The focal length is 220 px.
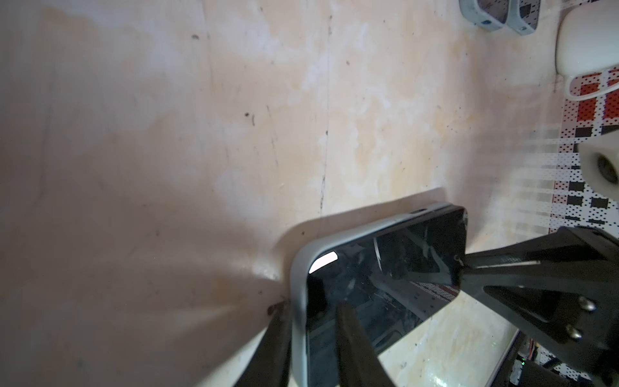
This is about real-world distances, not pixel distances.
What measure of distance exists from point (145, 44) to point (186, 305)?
7.9 centimetres

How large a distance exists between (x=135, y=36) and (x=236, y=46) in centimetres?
2.8

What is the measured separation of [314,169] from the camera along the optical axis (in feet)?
0.33

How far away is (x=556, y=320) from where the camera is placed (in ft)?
0.49

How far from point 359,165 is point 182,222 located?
3.36 inches

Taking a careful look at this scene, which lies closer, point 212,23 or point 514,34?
point 212,23

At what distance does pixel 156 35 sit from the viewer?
64 mm

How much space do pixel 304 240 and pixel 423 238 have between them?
0.08m

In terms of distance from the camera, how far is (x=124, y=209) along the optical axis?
0.07 m

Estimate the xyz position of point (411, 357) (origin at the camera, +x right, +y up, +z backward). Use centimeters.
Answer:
(7.9, -12.7, -17.8)

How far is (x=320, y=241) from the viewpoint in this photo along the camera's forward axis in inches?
4.00

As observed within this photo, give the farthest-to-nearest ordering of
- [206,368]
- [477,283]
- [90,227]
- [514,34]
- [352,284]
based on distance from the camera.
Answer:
[514,34], [477,283], [352,284], [206,368], [90,227]

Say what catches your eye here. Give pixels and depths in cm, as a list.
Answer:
- pale grey rubbery phone case (299,302): 9.2 cm

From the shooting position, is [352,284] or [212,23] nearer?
[212,23]

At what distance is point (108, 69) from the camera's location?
0.06 metres

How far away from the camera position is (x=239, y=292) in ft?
0.29

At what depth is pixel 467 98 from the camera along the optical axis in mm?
183

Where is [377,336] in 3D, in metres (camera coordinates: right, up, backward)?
(0.036, -0.077, -0.123)
